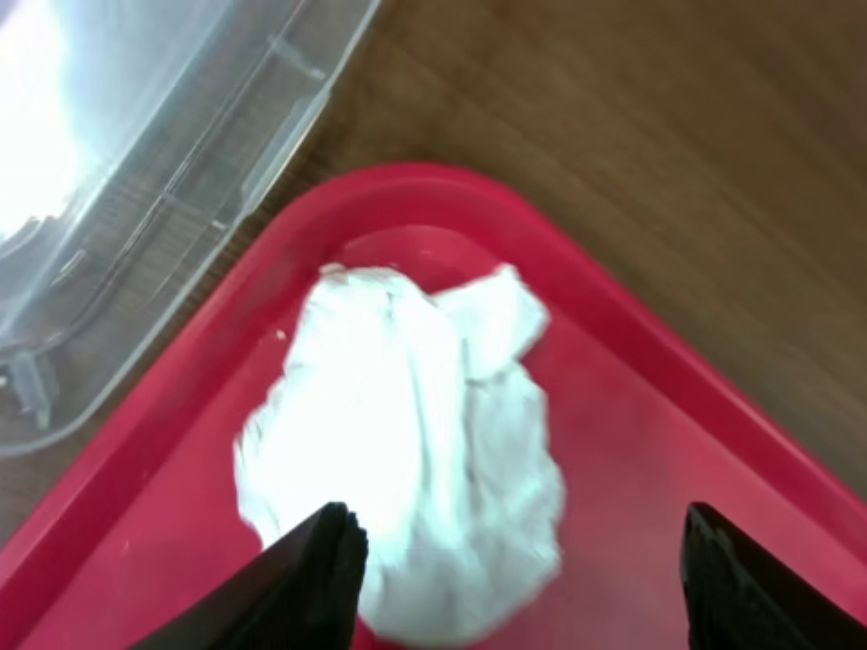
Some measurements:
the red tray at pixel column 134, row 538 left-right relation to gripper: left
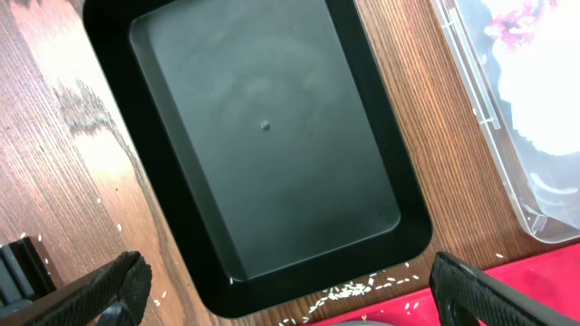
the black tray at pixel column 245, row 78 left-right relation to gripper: left
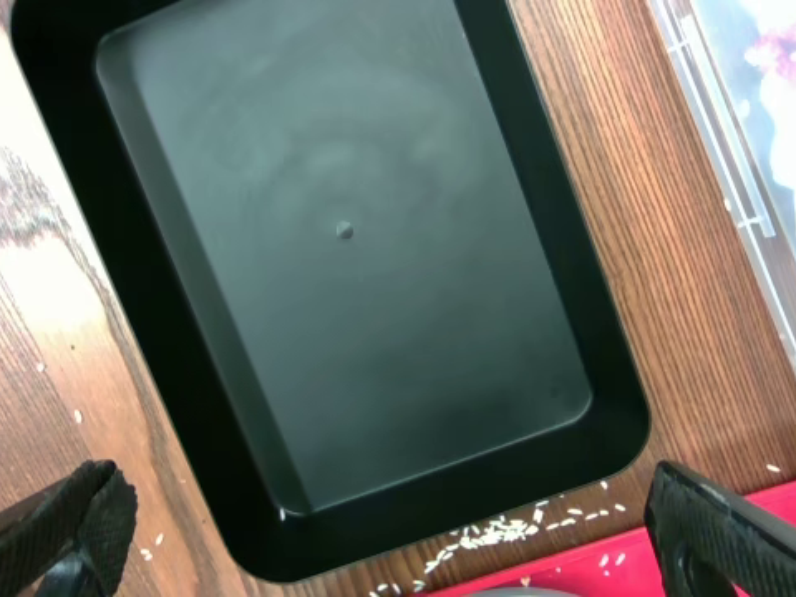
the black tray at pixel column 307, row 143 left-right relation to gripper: left
